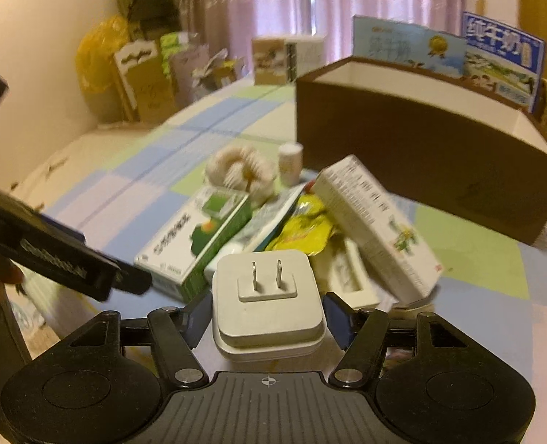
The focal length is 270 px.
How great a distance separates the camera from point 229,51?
62.05 inches

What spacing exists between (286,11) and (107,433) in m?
1.79

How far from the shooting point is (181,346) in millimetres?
69

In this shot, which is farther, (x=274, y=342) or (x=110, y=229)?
(x=110, y=229)

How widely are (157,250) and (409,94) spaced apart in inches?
18.69

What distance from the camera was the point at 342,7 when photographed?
3.738ft

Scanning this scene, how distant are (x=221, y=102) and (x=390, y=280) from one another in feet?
1.78

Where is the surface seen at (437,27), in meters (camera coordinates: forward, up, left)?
(0.962, 1.032, -0.864)

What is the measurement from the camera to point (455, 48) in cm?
42.3

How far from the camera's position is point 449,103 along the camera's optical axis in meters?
0.38

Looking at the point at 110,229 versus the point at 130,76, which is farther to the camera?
the point at 130,76

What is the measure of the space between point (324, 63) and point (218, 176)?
49.7cm

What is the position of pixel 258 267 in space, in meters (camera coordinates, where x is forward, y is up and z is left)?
(0.129, -0.022, 0.007)

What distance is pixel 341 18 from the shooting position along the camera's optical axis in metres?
1.19

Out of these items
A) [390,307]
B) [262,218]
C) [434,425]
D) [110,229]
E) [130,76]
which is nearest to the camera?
[434,425]

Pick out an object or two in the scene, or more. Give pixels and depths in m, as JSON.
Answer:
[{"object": "white plug adapter", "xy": [266, 300], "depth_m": 0.116}]

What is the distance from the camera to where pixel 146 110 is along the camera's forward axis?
1211 mm

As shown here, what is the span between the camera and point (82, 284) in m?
0.10
